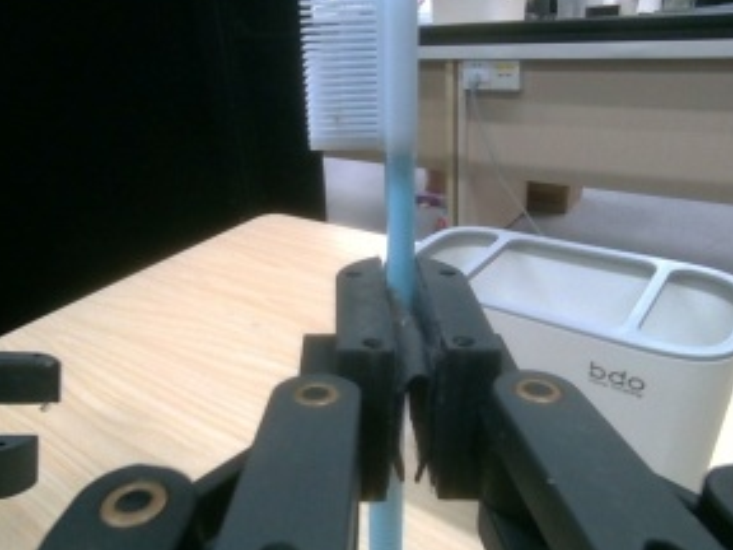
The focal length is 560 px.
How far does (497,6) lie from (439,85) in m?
0.259

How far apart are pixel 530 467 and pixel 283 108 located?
1.481 meters

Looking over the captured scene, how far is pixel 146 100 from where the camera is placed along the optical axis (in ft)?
4.402

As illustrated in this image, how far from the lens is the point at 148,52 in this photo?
1.320m

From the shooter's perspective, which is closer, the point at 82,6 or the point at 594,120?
the point at 82,6

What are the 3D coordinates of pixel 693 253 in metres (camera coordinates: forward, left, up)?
(1.863, -1.081, 0.072)

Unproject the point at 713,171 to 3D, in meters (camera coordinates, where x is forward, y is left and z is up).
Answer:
(1.360, -0.839, 0.250)

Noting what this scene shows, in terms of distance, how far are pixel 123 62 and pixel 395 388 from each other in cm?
142.5

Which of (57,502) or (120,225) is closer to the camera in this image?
(57,502)

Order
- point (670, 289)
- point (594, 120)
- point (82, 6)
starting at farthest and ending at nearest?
point (594, 120), point (82, 6), point (670, 289)

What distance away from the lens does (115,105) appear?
128.4 cm

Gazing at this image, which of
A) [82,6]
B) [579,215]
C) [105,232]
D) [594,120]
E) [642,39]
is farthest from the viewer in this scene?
[579,215]

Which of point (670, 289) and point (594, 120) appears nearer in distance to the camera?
point (670, 289)

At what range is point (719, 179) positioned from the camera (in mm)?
1360

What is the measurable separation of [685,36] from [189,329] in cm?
90.6

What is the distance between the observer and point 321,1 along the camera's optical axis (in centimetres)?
8.9

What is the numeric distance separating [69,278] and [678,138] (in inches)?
59.58

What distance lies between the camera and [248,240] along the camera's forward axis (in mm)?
602

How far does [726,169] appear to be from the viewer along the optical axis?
4.406ft

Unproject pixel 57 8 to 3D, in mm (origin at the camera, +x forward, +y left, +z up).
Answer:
(1136, 658, 566)

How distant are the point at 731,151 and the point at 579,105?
366 mm

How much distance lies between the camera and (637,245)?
1.929 m

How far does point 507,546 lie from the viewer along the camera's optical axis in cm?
7.1
